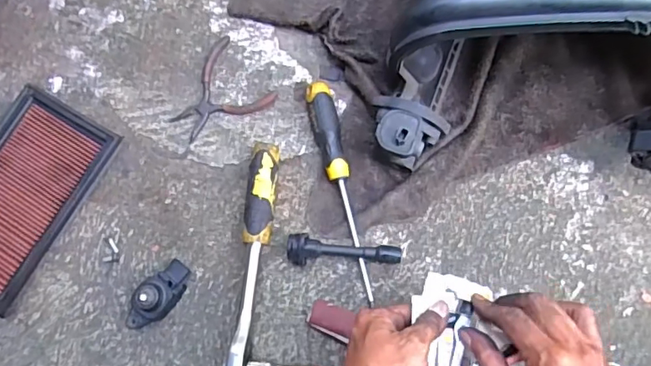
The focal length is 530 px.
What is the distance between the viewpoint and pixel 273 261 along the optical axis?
0.584m

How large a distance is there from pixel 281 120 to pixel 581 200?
1.151 feet

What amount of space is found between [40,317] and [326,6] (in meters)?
0.486

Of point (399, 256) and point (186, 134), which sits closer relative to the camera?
point (399, 256)

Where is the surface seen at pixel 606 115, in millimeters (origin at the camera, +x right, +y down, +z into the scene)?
(314, -75, 589)

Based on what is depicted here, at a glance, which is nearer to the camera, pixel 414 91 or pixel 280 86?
pixel 414 91

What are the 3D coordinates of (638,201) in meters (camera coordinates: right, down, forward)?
(0.347, 0.021, 0.584)

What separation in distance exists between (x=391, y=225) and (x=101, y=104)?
0.379 m

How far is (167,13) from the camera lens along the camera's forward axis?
0.650m

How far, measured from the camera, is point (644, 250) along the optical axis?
578 mm

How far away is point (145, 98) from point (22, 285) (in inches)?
9.92

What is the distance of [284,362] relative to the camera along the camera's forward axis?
1.808 feet

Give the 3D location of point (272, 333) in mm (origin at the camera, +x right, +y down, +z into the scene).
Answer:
(-57, 161, 562)

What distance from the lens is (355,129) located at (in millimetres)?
608

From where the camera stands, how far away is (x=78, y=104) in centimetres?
64.3

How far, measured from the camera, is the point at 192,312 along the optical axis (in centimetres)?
57.8

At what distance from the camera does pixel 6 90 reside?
656 mm

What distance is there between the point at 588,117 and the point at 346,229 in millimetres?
300

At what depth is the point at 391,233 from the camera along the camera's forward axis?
0.582 m

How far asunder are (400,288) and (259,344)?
16.1 cm
